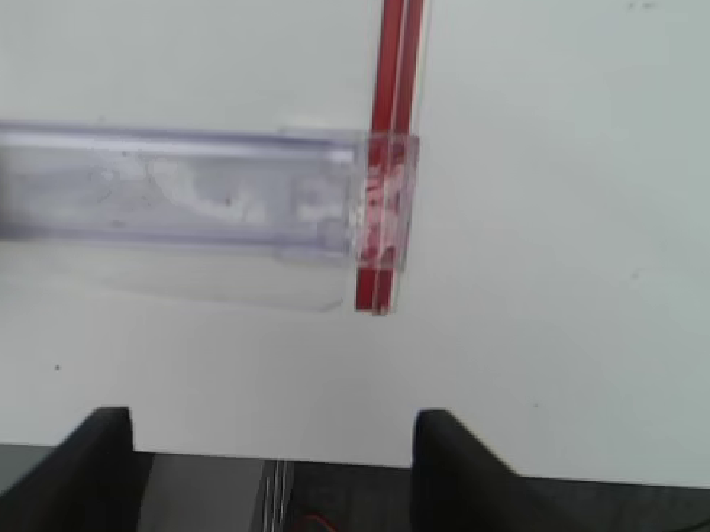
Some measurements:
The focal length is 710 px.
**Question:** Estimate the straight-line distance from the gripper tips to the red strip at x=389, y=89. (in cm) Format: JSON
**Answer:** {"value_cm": 10.8}

